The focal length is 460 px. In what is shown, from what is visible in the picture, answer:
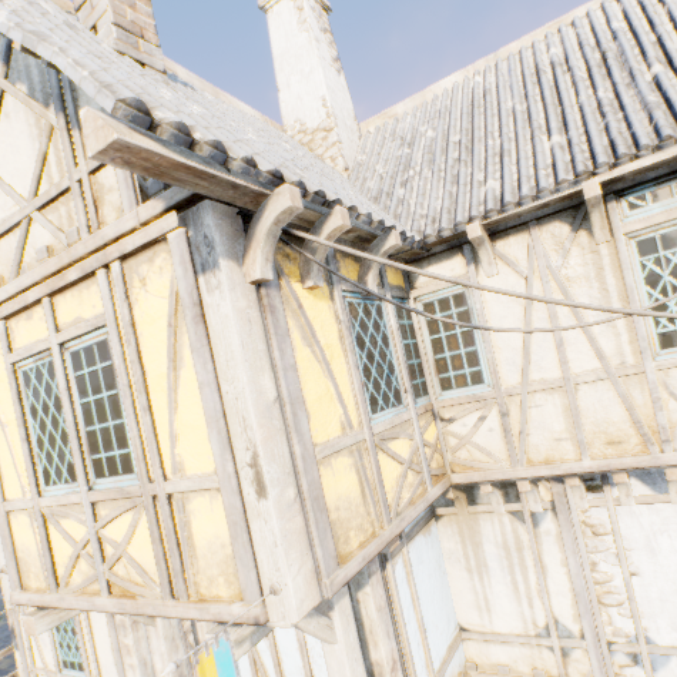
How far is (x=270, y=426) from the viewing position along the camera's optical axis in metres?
3.31

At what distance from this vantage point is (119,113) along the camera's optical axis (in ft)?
7.93

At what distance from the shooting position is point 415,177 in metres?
6.42

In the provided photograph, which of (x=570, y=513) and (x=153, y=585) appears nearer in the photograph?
(x=153, y=585)

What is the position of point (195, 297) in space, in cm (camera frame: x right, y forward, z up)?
(-100, 341, 28)

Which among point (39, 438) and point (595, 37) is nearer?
point (39, 438)

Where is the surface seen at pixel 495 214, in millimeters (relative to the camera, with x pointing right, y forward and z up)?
(1712, 4865, 1331)

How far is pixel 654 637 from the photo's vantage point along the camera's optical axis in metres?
4.86

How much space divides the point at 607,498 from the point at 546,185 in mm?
3694

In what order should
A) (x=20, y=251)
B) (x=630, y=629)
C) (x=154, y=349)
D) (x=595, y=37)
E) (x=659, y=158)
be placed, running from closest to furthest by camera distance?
(x=154, y=349)
(x=659, y=158)
(x=20, y=251)
(x=630, y=629)
(x=595, y=37)

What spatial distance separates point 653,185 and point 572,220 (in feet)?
2.61

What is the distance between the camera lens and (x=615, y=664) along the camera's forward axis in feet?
16.7

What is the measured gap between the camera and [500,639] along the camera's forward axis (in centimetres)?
583

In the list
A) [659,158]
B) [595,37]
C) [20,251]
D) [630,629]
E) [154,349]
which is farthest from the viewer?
[595,37]

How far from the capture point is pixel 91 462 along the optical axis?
4.26 metres

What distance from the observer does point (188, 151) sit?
295 cm

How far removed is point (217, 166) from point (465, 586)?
611 cm

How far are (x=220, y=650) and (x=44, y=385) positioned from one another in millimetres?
3145

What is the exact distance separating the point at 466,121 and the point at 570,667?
7.49 meters

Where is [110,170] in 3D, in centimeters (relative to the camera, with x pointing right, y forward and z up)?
(-176, 387, 130)

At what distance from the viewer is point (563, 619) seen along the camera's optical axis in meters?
5.41

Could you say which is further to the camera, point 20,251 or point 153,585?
point 20,251

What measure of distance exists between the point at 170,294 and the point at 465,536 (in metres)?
5.04
